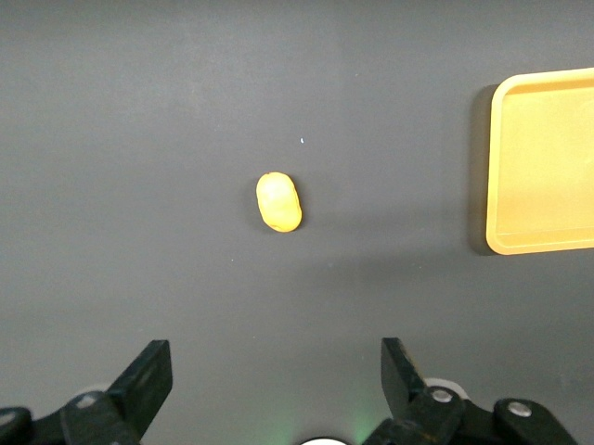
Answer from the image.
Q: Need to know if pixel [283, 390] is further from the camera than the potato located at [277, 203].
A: Yes
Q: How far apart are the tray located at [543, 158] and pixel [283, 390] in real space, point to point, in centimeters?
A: 57.6 cm
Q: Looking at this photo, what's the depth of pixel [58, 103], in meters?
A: 0.523 m
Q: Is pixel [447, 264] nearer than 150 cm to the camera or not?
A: Yes
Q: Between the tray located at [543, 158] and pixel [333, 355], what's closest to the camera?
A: The tray located at [543, 158]
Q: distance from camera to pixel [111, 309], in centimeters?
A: 60.6 cm
